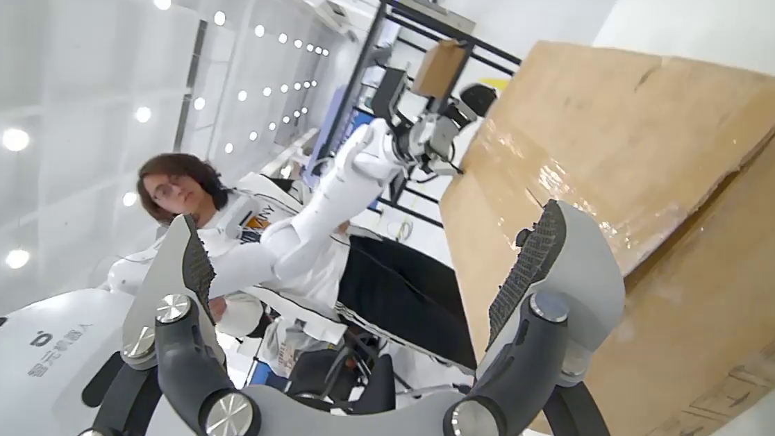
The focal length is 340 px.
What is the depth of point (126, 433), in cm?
6.8
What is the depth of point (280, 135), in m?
5.62
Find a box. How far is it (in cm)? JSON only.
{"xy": [441, 63], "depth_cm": 125.9}
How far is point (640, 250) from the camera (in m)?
0.17
